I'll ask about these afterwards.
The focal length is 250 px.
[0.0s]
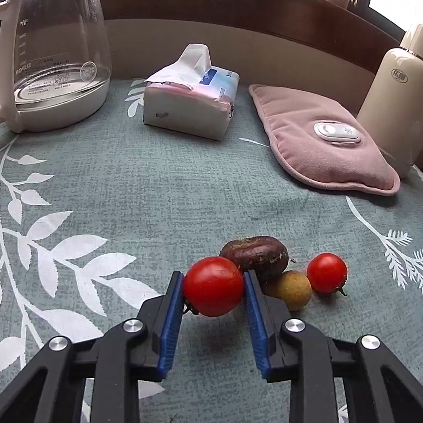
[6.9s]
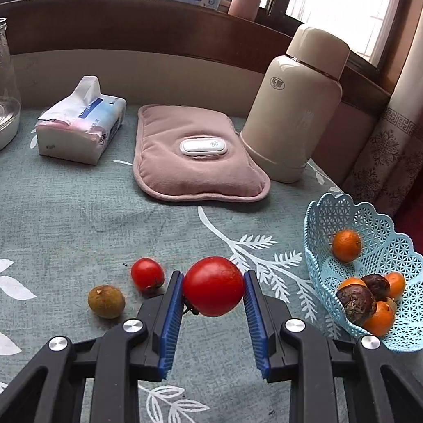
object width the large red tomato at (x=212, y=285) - 2.9 cm
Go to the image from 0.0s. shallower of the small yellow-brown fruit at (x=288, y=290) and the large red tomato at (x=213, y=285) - the large red tomato
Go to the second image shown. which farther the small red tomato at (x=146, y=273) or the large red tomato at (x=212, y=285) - the small red tomato
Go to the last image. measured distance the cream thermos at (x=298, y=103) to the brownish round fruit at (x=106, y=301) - 32.7 cm
